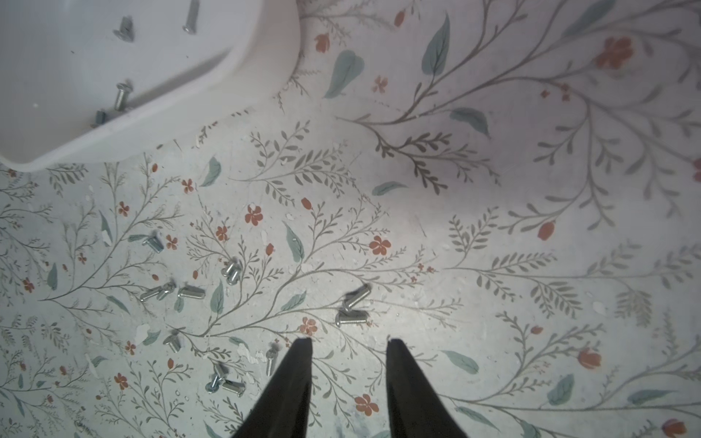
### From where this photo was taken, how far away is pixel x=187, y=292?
Roughly 227 mm

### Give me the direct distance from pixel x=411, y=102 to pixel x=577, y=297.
Roughly 154 mm

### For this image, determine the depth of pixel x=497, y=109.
Roughly 149 mm

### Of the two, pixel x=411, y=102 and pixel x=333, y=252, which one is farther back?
Pixel x=333, y=252

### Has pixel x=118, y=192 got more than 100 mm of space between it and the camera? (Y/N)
Y

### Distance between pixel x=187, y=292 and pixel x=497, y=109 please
Roughly 282 mm

